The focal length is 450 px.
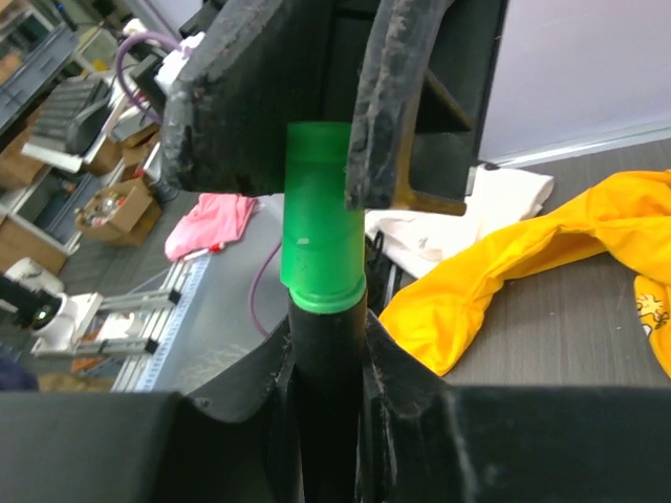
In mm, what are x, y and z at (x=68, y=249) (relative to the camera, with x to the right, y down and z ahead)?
(-2086, -12, 3538)

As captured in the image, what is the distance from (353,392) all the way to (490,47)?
0.302 ft

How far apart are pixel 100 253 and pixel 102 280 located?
1.201 ft

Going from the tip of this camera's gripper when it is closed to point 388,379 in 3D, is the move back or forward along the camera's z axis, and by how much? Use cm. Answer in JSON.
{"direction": "back", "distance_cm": 6.5}

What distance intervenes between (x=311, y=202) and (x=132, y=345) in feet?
3.158

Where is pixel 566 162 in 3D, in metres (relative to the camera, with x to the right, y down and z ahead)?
(0.355, -0.136, 0.692)

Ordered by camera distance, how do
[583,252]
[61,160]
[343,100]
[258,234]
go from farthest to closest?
1. [258,234]
2. [61,160]
3. [583,252]
4. [343,100]

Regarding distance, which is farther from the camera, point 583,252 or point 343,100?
point 583,252

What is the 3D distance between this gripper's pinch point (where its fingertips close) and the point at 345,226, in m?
0.072

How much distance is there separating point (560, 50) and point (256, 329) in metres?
0.652

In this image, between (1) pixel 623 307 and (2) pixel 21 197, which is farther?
(2) pixel 21 197

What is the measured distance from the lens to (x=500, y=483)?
0.030 meters

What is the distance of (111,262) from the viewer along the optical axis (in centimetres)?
311.7

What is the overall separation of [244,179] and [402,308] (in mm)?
606

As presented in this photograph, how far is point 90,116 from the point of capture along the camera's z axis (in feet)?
2.316

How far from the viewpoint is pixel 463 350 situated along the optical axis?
573 millimetres

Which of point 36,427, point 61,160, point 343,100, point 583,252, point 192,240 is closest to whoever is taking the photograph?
point 36,427

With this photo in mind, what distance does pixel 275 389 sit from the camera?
80 millimetres

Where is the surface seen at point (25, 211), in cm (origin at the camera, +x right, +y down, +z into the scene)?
(-245.4, -32.0, 358.2)

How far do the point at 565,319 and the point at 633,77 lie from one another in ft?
1.270

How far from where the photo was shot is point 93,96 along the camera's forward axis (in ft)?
2.453

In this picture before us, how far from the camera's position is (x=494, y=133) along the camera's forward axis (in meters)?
0.792

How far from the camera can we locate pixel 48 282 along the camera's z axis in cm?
316.3

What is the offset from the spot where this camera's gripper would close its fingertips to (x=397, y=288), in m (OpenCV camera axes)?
(0.100, 0.038, 0.558)

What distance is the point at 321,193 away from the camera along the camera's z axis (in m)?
0.076

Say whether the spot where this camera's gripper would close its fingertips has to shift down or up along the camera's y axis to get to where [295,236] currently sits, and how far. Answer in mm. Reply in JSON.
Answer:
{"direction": "up", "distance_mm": 23}

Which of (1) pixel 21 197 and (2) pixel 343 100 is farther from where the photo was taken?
(1) pixel 21 197
